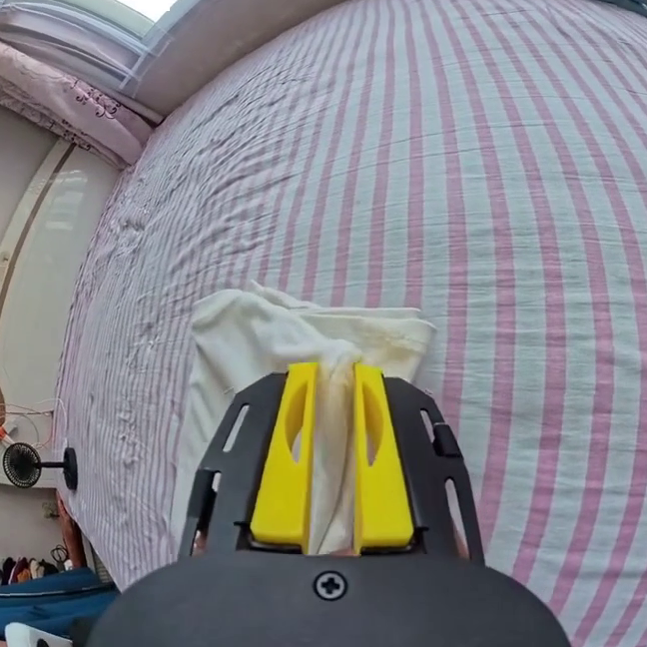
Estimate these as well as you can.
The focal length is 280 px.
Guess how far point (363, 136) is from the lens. ~11.8 inches
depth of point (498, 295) ~7.0 inches
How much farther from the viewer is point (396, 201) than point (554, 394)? ~4.3 inches
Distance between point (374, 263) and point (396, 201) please ~2.6 inches
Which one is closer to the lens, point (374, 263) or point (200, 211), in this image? Point (374, 263)
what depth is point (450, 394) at ~7.0 inches
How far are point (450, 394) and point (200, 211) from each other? ~20.7 inches
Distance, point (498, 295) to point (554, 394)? ~3.1 inches
